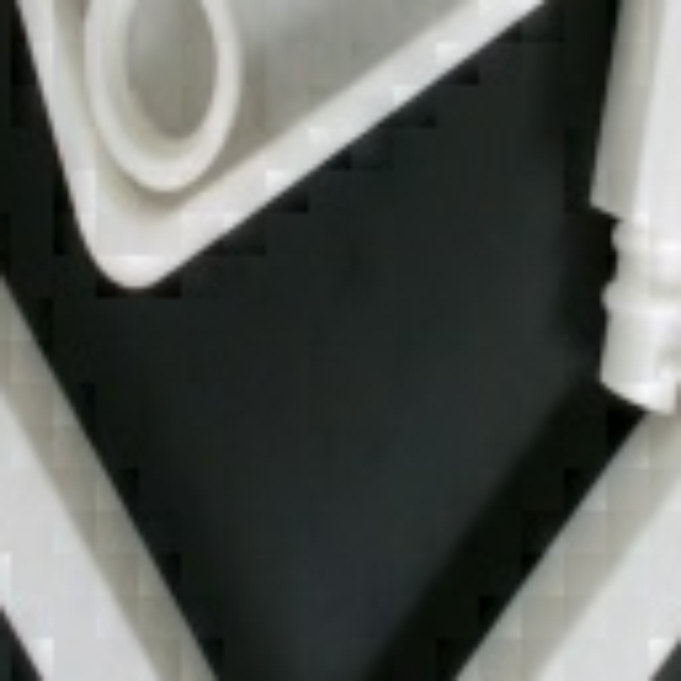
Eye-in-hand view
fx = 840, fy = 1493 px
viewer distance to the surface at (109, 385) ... 228 millimeters
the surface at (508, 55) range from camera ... 225 millimeters
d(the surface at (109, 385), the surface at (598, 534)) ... 132 millimeters
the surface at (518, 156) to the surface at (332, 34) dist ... 54 millimeters
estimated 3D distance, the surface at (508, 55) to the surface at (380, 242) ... 45 millimeters
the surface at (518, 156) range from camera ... 228 millimeters
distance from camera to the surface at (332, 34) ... 219 millimeters
